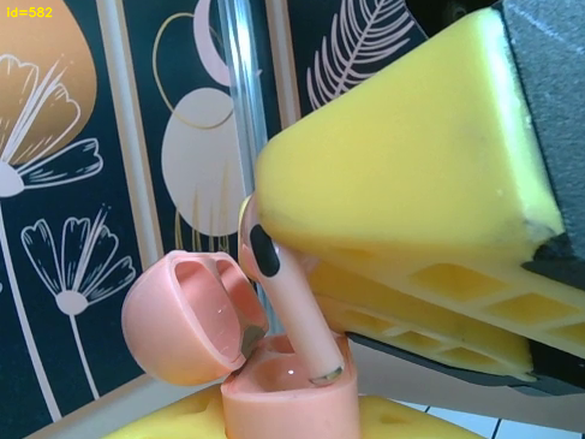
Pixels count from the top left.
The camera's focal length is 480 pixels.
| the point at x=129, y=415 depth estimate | 0.649 m |
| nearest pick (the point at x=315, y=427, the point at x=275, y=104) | the point at x=315, y=427 |
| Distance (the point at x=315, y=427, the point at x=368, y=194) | 0.032 m |
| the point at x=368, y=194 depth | 0.062 m |
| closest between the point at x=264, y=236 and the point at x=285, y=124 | the point at x=264, y=236 |
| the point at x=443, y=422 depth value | 0.074 m |
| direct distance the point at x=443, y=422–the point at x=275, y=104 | 0.822 m |
